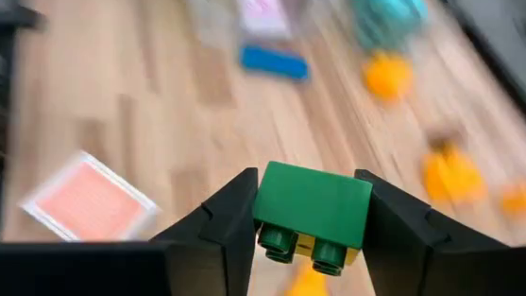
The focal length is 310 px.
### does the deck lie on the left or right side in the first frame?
left

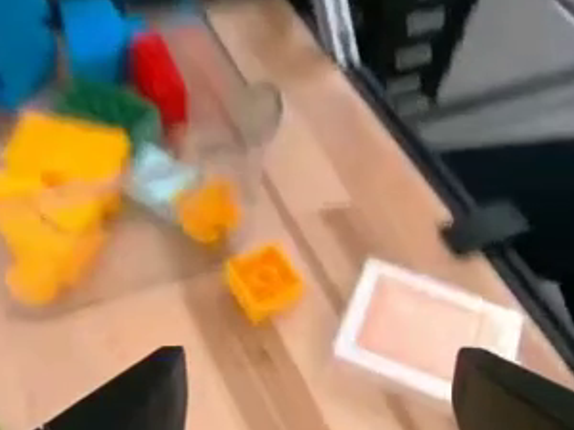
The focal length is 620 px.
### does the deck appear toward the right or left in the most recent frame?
right

